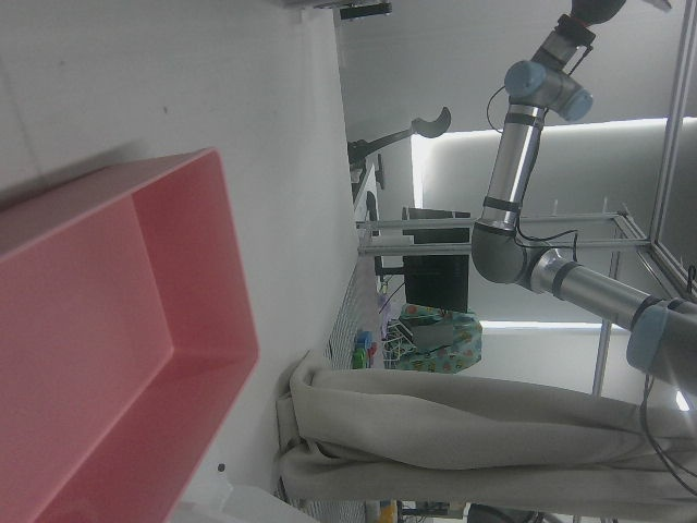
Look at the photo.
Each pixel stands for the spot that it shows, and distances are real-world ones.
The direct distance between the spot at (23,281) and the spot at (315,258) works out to 0.821 metres.
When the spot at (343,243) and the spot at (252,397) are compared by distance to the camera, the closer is the spot at (252,397).
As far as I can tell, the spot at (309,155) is 1.153 metres from the camera.
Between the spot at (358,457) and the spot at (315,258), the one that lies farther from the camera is the spot at (315,258).
